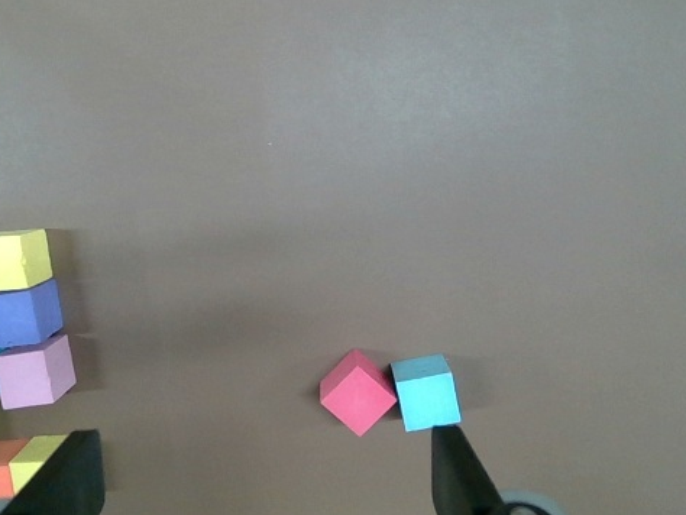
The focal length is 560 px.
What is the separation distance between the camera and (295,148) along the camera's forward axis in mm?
619

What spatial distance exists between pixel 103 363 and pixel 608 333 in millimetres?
593

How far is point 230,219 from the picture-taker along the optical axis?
24.84 inches

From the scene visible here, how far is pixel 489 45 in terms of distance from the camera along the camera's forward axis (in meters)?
0.606

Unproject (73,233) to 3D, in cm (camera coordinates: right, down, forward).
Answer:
(-31.3, -2.8, 62.8)

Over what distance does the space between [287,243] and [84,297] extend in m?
0.248

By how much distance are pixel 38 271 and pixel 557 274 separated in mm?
585

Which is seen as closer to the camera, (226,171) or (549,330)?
(226,171)

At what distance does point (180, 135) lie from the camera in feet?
2.008

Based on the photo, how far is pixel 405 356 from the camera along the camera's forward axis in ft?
2.184

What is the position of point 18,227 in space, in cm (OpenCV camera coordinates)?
(-37.9, -3.4, 62.5)

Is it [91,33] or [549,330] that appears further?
[549,330]

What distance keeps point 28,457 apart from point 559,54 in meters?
0.744

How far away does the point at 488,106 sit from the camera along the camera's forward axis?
61.7 centimetres

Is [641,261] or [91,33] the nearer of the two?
[91,33]

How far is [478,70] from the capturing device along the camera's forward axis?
61.0 centimetres

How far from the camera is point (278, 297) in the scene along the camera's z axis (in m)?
0.649

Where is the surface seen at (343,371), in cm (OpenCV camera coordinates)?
(0.0, 12.5, 63.0)

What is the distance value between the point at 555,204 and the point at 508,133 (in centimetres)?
9.6

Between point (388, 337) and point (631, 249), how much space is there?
0.956ft

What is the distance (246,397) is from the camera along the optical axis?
669mm
